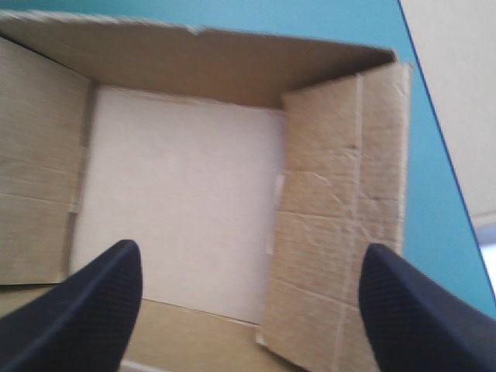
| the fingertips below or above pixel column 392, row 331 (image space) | above |
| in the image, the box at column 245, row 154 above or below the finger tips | above |
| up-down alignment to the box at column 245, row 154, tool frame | down: 3 centimeters |
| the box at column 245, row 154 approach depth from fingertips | 21 centimeters |
